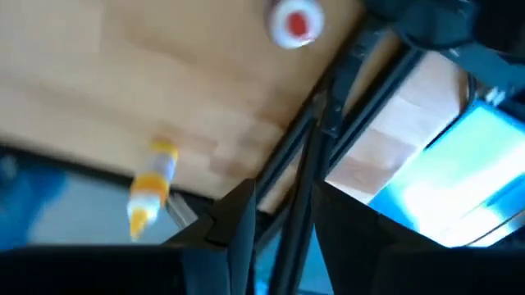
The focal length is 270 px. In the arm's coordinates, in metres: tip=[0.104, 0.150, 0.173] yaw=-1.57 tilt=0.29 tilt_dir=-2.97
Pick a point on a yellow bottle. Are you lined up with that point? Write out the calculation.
Yellow bottle: at (150, 187)
Going straight down, the gripper lands at: (263, 49)
Offset right in the image ≈ -0.112 m
Offset up in the image ≈ -0.104 m
Image right, in the arm's axes = (cos(yaw), sin(yaw)) = (cos(-1.57), sin(-1.57)) = (0.001, -1.000)
Image up, in the arm's axes = (-sin(yaw), cos(yaw)) = (1.000, 0.001)
Move = offset right × image right + offset up × image up = -0.112 × (0.001, -1.000) + (-0.104) × (1.000, 0.001) = (-0.104, 0.112) m
Goal = tip + move = (0.104, 0.150) + (-0.104, 0.112) = (0.000, 0.262) m
Distance to move = √((-0.104)² + 0.112²) = 0.153 m
Lined up (within 0.02 m)? 0.153 ≥ 0.02, so no
